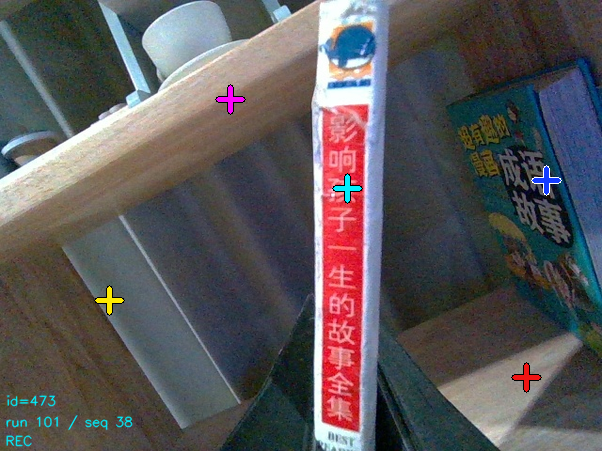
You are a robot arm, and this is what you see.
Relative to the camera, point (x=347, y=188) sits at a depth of 5.9 cm.
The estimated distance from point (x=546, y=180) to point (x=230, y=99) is 24.7 cm.
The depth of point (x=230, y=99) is 17.0 cm.
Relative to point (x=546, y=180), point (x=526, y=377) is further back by 7.1 cm.
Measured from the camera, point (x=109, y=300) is 60.3 cm away.
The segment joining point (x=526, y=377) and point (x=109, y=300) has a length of 58.1 cm.
